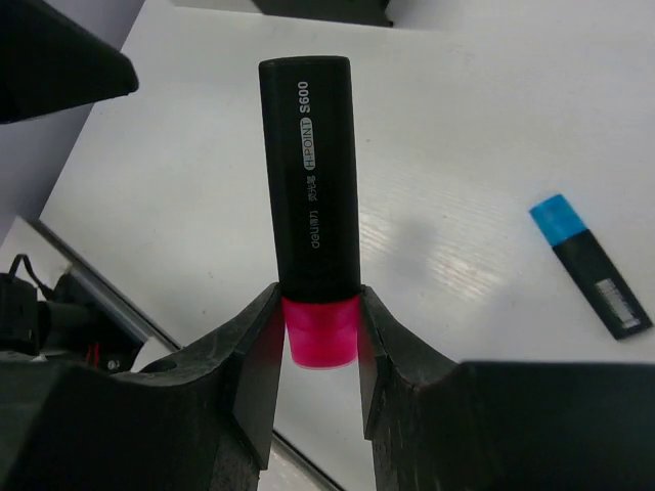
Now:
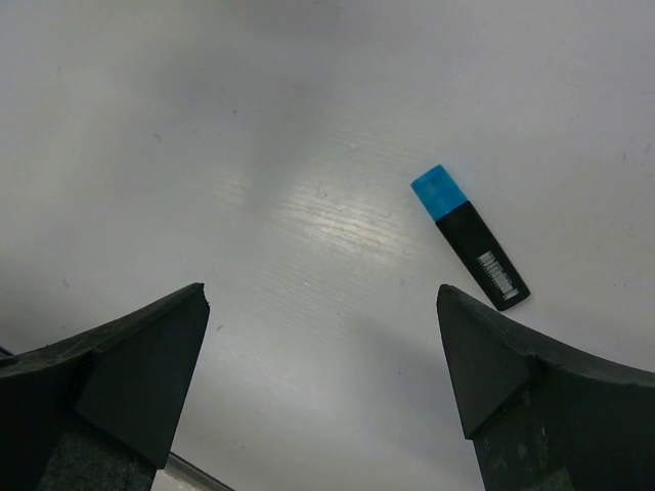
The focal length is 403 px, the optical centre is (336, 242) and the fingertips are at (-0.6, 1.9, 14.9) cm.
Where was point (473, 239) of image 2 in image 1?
[591, 266]
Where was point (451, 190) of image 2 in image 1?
[570, 218]
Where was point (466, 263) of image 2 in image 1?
[581, 287]
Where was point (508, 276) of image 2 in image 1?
[628, 305]
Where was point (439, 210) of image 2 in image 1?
[557, 236]
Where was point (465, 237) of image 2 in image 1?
[582, 263]
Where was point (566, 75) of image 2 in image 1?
out of view
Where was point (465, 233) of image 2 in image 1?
[582, 259]
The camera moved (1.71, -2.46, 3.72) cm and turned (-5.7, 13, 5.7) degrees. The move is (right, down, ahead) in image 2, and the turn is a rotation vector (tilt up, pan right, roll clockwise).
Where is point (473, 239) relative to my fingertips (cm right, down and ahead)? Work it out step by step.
Match in image 1: (591, 266)
Lens distortion: small
Corrected for the turn = (591, 266) rotated by (5.7, -13, -5.7) degrees = (477, 207)
Disparity in y = 207 - 239 = -32 px
Pixels from centre = 207 - 242 = -35 px
Depth = (focal length * move down - pixels from centre * move ahead) / disparity = (403 * (-2.46) - (-35) * 3.72) / (-32) = (-991.38 - (-130.2)) / (-32) = -861.18 / (-32) = 26.9 cm
Right of the camera = (x - centre x) * depth / focal length = (473 - 336) * 26.9 / 403 = 9.1 cm
Down from the camera = (y - centre y) * depth / focal length = (239 - 242) * 26.9 / 403 = -0.2 cm
Offset = (right, down, depth) - fingertips = (9.1, -0.2, 26.9) - (-0.6, 1.9, 14.9) = (9.7, -2.1, 12.0) cm
Would the fingertips close on that exact spot? no
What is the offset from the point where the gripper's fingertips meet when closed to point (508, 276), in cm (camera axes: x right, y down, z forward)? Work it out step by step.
Match in image 1: (628, 305)
Lens distortion: small
Corrected for the turn = (628, 305) rotated by (5.7, -13, -5.7) degrees = (507, 238)
Disparity in y = 238 - 276 = -38 px
Pixels from centre = 238 - 242 = -4 px
Depth = (focal length * move down - pixels from centre * move ahead) / disparity = (403 * (-2.46) - (-4) * 3.72) / (-38) = (-991.38 - (-14.88)) / (-38) = -976.5 / (-38) = 25.7 cm
Right of the camera = (x - centre x) * depth / focal length = (508 - 336) * 25.7 / 403 = 11.0 cm
Down from the camera = (y - centre y) * depth / focal length = (276 - 242) * 25.7 / 403 = 2.2 cm
Offset = (right, down, depth) - fingertips = (11.0, 2.2, 25.7) - (-0.6, 1.9, 14.9) = (11.6, 0.3, 10.8) cm
Would the fingertips close on that exact spot? no
